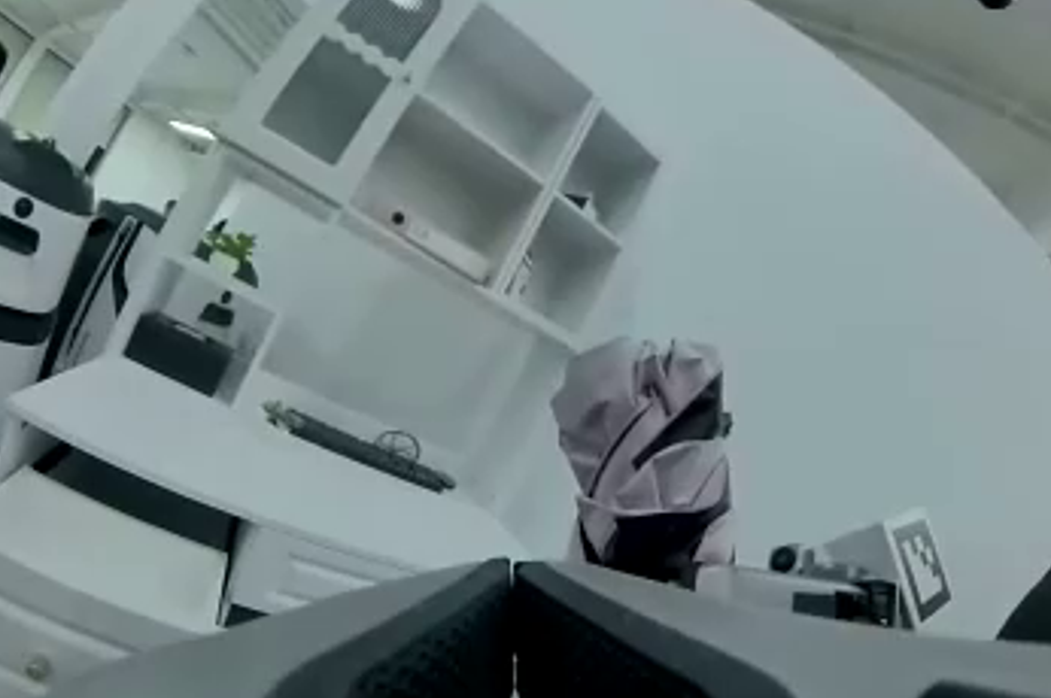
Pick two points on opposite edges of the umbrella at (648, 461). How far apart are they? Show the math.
True span ~ 7.2 cm
Edges: (571, 465), (726, 458)
Apparent span = sqrt((726 - 571)**2 + (465 - 458)**2) = 155 px
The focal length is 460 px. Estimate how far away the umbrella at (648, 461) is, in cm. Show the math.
Depth = focal length * true span / apparent span = 460 * 7.2 / 155 = 21.4 cm
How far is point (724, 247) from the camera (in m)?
1.33
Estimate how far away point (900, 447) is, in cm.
104.6
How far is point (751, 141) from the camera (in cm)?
143.0
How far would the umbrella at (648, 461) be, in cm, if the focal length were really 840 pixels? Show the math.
Depth = focal length * true span / apparent span = 840 * 7.2 / 155 = 39.0 cm
